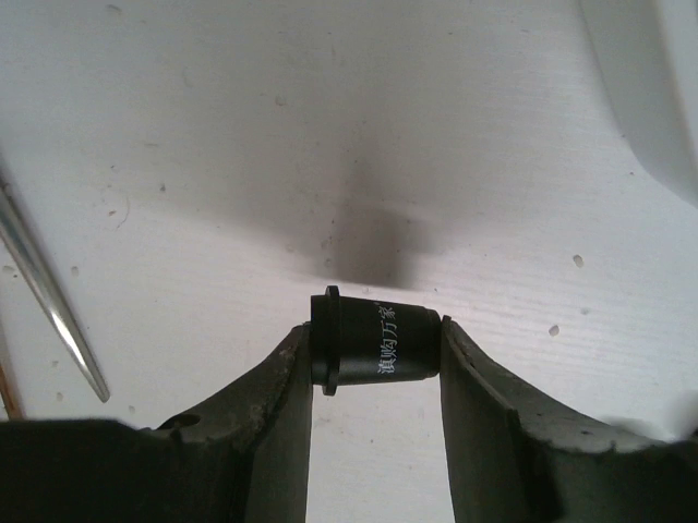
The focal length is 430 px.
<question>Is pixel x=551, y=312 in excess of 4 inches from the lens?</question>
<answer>yes</answer>
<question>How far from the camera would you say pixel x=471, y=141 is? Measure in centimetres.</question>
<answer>14.5 centimetres</answer>
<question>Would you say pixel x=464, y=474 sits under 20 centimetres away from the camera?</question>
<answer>yes</answer>
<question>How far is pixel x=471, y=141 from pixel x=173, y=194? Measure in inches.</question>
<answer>4.4 inches</answer>
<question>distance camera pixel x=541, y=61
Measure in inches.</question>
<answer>5.2 inches</answer>
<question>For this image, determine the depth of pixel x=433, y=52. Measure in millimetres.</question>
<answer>134 millimetres</answer>
